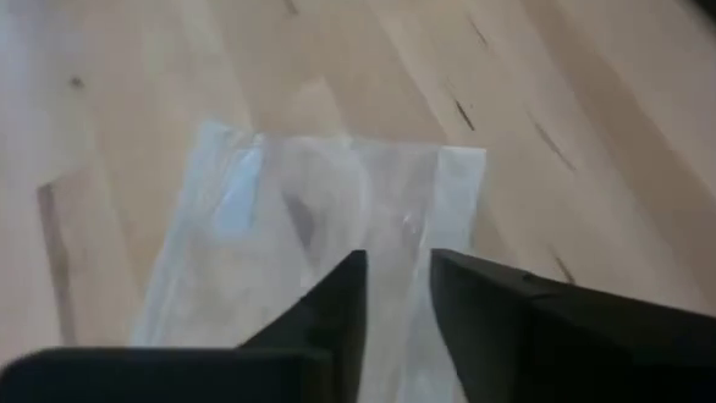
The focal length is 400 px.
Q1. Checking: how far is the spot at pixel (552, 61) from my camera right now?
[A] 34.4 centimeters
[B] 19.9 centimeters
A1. [B]

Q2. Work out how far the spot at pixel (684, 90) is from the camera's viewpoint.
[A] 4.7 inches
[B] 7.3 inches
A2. [B]

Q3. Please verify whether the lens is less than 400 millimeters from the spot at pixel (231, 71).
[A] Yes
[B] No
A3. [A]

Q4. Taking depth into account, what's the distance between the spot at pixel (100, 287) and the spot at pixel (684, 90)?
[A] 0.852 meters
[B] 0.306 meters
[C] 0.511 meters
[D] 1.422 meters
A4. [B]

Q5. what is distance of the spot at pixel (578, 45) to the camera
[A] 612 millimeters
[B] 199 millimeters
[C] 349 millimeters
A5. [B]

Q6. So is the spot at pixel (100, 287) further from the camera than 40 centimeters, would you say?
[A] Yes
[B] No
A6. [B]

